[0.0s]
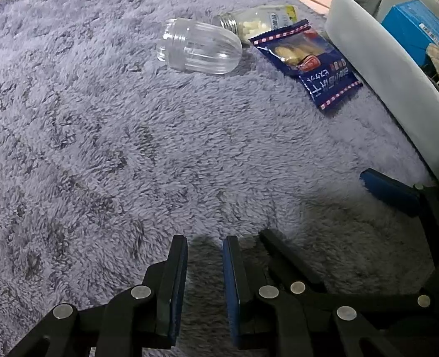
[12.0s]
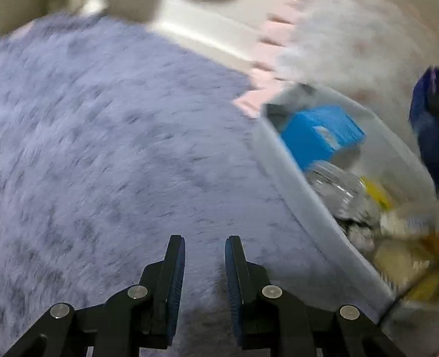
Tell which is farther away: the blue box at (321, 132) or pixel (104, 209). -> blue box at (321, 132)
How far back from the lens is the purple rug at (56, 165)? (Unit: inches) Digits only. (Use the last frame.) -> 8.0
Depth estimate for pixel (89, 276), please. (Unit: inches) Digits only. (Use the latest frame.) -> 6.2
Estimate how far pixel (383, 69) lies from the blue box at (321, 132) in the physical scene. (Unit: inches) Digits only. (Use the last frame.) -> 7.6
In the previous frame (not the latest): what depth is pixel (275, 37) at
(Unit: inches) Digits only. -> 7.3
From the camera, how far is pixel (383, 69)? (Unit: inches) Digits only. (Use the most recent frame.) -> 11.7
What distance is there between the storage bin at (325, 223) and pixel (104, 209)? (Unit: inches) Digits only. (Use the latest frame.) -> 7.8
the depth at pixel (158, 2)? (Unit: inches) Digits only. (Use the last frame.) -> 17.4
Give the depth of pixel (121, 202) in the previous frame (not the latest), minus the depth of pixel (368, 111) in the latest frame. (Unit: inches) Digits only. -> -6.4
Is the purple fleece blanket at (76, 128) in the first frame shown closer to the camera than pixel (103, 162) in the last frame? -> yep
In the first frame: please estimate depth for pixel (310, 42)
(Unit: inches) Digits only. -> 7.2
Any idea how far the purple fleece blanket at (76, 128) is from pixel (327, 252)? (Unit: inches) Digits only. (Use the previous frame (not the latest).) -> 7.0
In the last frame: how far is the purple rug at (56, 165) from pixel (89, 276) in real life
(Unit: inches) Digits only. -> 4.4
